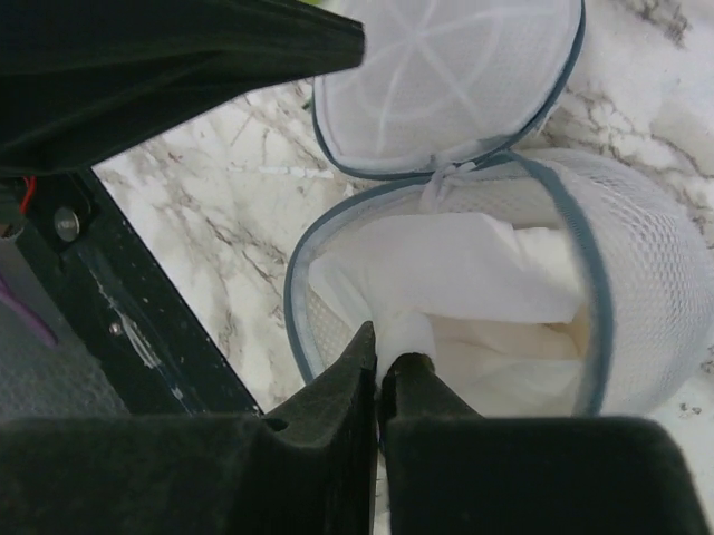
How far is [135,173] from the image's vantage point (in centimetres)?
41.4

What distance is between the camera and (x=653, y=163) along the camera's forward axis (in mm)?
251

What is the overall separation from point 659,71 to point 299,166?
0.230 m

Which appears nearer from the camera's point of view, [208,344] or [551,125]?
[551,125]

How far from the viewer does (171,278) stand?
16.39 inches

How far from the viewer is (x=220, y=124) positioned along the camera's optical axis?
37.0 centimetres

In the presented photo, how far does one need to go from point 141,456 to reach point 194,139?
0.381 meters

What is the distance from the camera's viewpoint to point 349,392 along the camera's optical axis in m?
0.090

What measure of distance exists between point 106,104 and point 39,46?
0.024m

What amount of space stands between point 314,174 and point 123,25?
0.267m

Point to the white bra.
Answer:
(466, 278)

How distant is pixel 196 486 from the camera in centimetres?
3.2

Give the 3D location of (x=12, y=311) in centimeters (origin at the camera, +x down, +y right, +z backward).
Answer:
(4.4, -33.6, -50.7)

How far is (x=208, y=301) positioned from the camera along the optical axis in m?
0.403

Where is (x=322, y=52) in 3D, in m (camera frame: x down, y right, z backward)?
(-0.045, -0.007, -0.103)

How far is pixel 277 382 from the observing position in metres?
0.388

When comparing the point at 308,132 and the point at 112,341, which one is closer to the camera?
the point at 308,132
